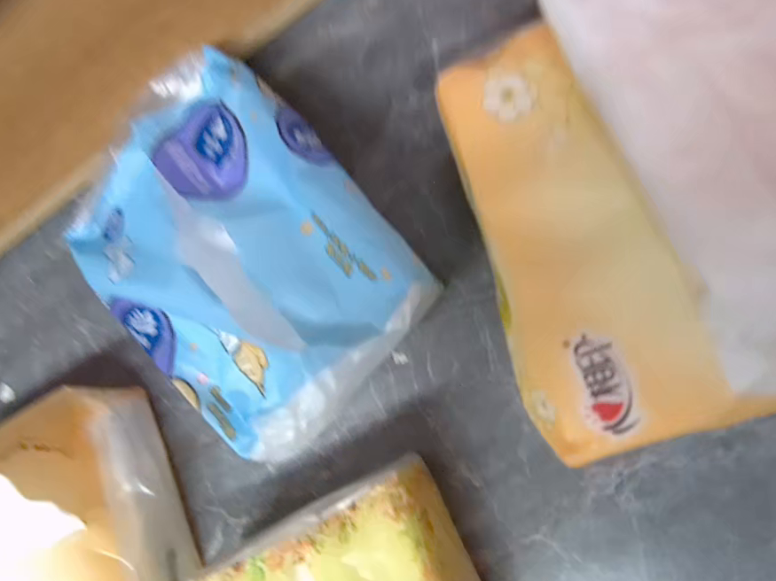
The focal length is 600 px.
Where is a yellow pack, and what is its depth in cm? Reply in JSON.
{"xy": [574, 262], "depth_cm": 17.2}
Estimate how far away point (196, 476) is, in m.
0.276
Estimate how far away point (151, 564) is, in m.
0.240
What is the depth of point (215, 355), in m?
0.228
